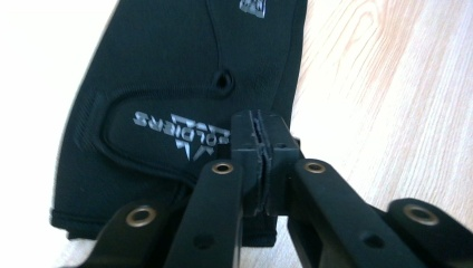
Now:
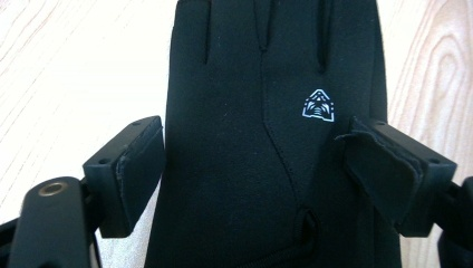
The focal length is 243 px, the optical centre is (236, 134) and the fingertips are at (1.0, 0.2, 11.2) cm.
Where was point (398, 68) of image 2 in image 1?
[327, 14]
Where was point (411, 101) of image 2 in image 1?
[331, 38]
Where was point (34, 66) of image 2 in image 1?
out of view
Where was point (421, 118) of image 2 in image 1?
[336, 51]
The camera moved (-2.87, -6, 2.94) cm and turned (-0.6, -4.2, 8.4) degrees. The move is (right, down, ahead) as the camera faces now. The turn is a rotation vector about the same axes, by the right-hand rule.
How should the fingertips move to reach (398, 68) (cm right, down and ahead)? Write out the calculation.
Match in image 1: (327, 14)
Lens distortion: small
Corrected for the turn = (327, 14) rotated by (0.6, 4.2, -8.4) degrees = (329, -6)
Shift in y = -6 − 68 = -74 px
Pixels from centre = -6 − 134 = -140 px
Depth = (focal length × move down − pixels from centre × move ahead) ÷ shift = (243 × (-6) − (-140) × 2.94) ÷ (-74) = (-1458 − (-411.6)) ÷ (-74) = -1046.4 ÷ (-74) = 14.1 cm
Right of the camera = (x − centre x) × depth ÷ focal length = (398 − 236) × 14.1 ÷ 243 = 9.4 cm
Down from the camera = (y − centre y) × depth ÷ focal length = (68 − 134) × 14.1 ÷ 243 = -3.8 cm
Offset = (right, down, depth) − fingertips = (9.4, -3.8, 14.1) − (1.0, 0.2, 11.2) = (8.4, -4.0, 2.9) cm
If I closed now, would that point be between the fingertips? no
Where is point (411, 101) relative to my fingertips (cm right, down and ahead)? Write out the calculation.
Match in image 1: (331, 38)
Lens distortion: small
Corrected for the turn = (331, 38) rotated by (0.6, 4.2, -8.4) degrees = (337, 17)
Shift in y = 17 − 101 = -84 px
Pixels from centre = 17 − 134 = -117 px
Depth = (focal length × move down − pixels from centre × move ahead) ÷ shift = (243 × (-6) − (-117) × 2.94) ÷ (-84) = (-1458 − (-343.98)) ÷ (-84) = -1114.02 ÷ (-84) = 13.3 cm
Right of the camera = (x − centre x) × depth ÷ focal length = (411 − 236) × 13.3 ÷ 243 = 9.6 cm
Down from the camera = (y − centre y) × depth ÷ focal length = (101 − 134) × 13.3 ÷ 243 = -1.8 cm
Offset = (right, down, depth) − fingertips = (9.6, -1.8, 13.3) − (1.0, 0.2, 11.2) = (8.6, -2.0, 2.1) cm
If I closed now, would that point be between the fingertips? no
